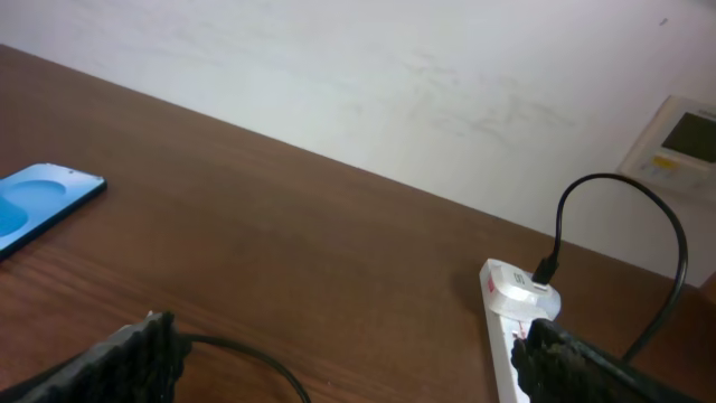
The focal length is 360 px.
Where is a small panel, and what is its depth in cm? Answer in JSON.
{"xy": [682, 133], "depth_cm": 51.7}
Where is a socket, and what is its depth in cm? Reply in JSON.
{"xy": [509, 325], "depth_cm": 34.8}
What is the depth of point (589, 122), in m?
0.542
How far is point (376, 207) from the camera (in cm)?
53.3
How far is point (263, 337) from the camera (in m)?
0.290
